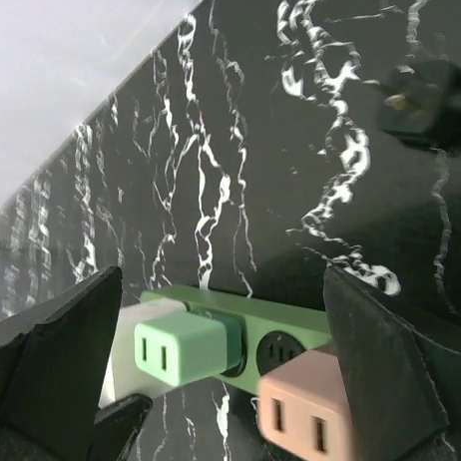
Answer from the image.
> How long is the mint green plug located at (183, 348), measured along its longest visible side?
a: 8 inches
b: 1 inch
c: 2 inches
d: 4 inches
c
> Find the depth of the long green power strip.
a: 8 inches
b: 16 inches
a
